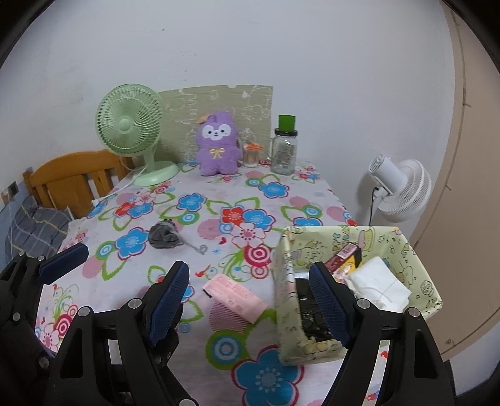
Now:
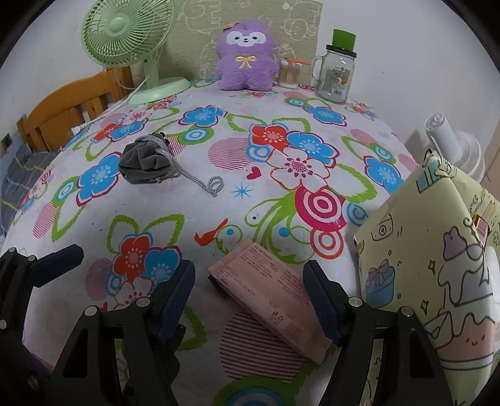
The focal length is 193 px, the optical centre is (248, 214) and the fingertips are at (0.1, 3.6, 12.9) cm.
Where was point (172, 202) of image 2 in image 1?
[181, 258]
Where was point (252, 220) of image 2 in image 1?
[222, 264]
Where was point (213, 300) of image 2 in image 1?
[205, 299]
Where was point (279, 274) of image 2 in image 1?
[233, 286]
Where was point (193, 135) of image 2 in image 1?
[187, 218]
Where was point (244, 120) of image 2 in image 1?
[217, 204]
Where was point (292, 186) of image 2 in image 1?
[243, 245]
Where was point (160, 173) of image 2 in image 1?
[173, 243]
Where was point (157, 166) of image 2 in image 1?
[172, 240]
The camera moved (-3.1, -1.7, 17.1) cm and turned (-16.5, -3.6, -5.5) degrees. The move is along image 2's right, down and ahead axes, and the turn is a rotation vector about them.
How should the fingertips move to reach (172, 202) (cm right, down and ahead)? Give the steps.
In image 1: (181, 258)
Lens distortion: too large to triangulate
Estimated depth ≈ 16.6 cm
Right of the camera ≈ -6.9 cm
Down from the camera ≈ -1.1 cm
From the fingertips = (right, down, depth) - fingertips = (-6.9, -1.1, 16.6) - (0.1, 3.6, 12.9) = (-7.0, -4.7, 3.7) cm
Would the fingertips close on that exact spot? no
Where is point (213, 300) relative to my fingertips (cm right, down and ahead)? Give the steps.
In image 1: (205, 299)
Lens distortion: too large to triangulate
Estimated depth ≈ 11.6 cm
Right of the camera ≈ -2.3 cm
Down from the camera ≈ 5.7 cm
From the fingertips = (right, down, depth) - fingertips = (-2.3, 5.7, 11.6) - (0.1, 3.6, 12.9) = (-2.4, 2.1, -1.3) cm
Would the fingertips close on that exact spot? maybe
